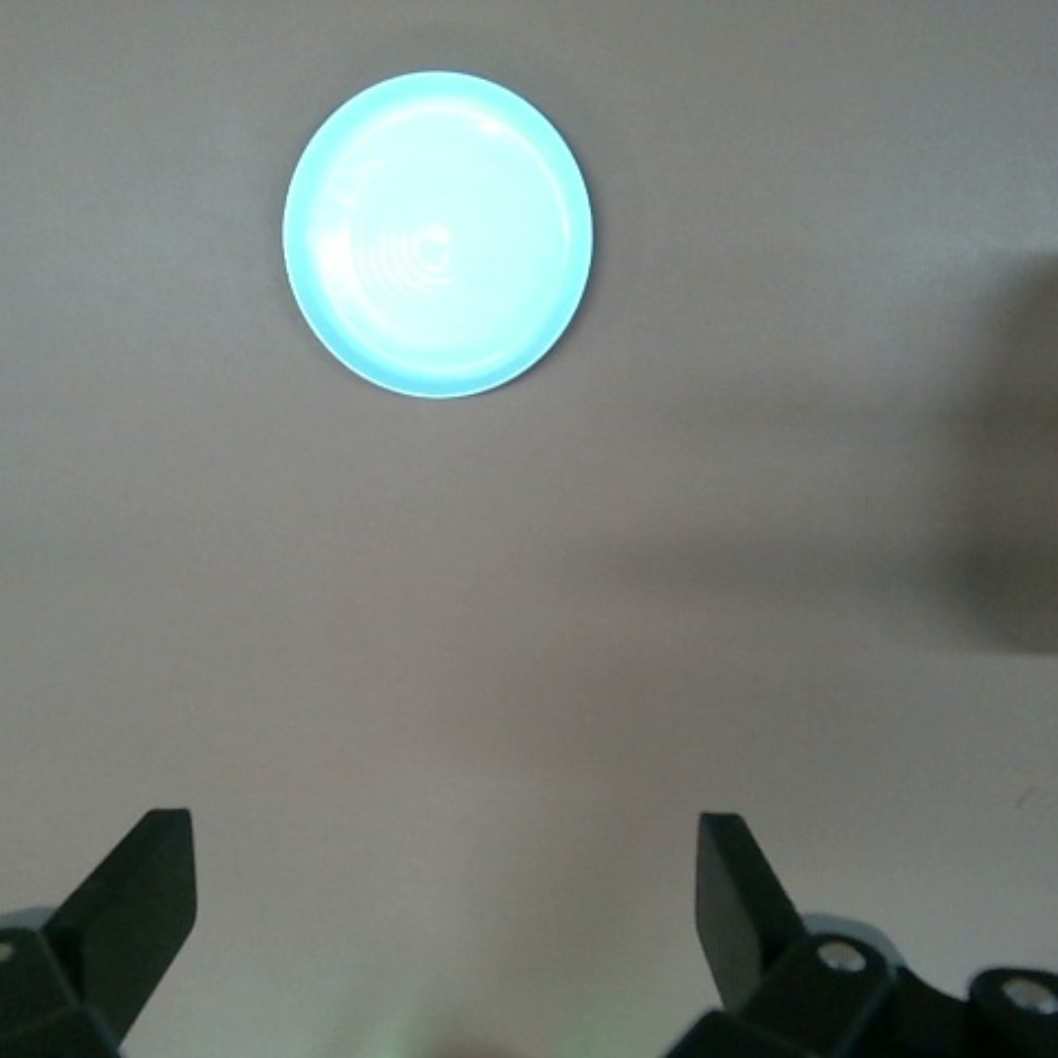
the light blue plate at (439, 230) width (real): 18.7cm
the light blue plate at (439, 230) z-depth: 52.1cm
